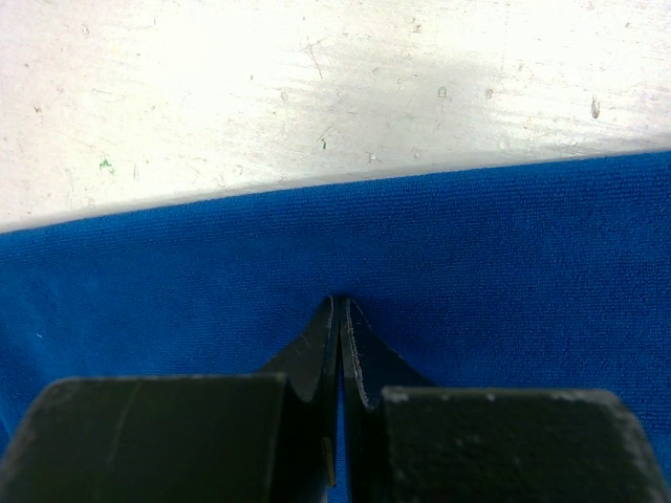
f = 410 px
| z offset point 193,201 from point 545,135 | 3.1 cm |
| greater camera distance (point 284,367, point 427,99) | point 427,99 |
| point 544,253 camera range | 12.8 cm |
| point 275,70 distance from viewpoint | 13.3 cm |
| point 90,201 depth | 16.2 cm |
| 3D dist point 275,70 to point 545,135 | 8.6 cm |
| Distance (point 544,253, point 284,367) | 9.0 cm |
